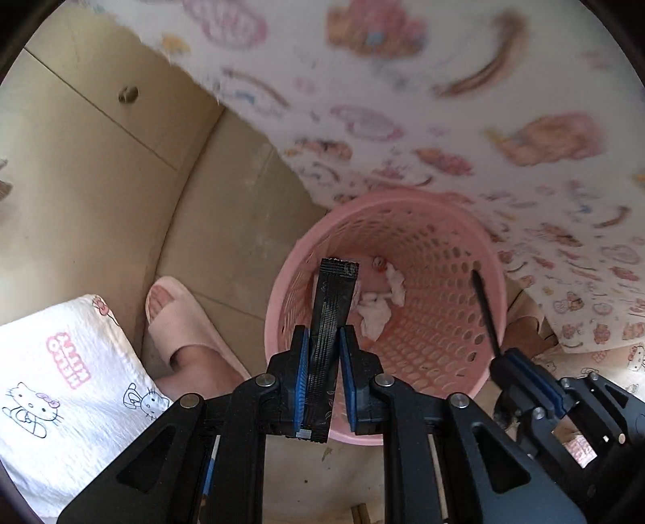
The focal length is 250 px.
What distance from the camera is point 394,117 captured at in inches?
3.12

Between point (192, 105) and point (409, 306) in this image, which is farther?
point (409, 306)

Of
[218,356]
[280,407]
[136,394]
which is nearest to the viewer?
[280,407]

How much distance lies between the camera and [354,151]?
0.136 m

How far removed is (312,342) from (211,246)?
0.331 m

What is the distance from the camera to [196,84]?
243 mm

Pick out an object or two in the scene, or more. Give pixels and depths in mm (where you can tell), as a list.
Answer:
- pink slipper (181, 322): 328 mm
- black stick sachet (332, 306): 126 mm
- bear-print cloth (443, 100): 55 mm
- pink perforated trash basket (455, 250): 247 mm
- beige cabinet (93, 133)

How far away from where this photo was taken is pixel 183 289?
1.208ft

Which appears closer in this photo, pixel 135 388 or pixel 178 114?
pixel 135 388

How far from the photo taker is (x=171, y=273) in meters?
0.381

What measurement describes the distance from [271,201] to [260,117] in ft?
0.929

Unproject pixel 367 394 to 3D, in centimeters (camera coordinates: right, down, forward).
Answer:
(1.5, 4.2, 7.4)

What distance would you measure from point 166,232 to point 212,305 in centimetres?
15.4

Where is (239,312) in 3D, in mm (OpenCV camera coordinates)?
(-137, 73, 397)

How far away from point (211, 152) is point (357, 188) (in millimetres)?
309

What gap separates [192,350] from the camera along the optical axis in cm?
31.2

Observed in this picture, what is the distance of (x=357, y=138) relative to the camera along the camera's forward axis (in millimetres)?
115

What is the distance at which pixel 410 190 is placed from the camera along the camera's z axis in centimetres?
19.2
